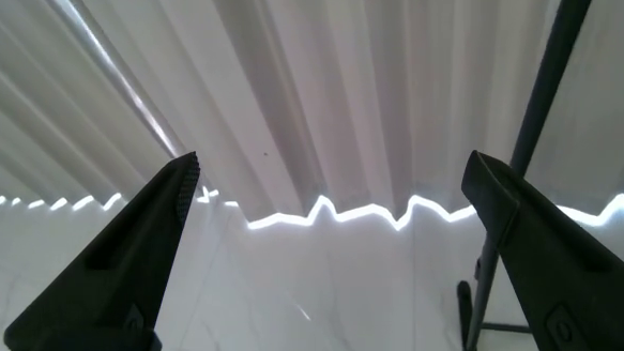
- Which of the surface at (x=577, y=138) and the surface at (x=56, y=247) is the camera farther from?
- the surface at (x=56, y=247)
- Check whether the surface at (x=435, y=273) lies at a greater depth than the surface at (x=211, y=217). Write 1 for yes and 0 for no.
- 0
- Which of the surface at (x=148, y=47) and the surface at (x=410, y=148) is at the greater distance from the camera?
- the surface at (x=410, y=148)
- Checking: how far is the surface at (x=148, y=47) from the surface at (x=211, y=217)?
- around 755 mm
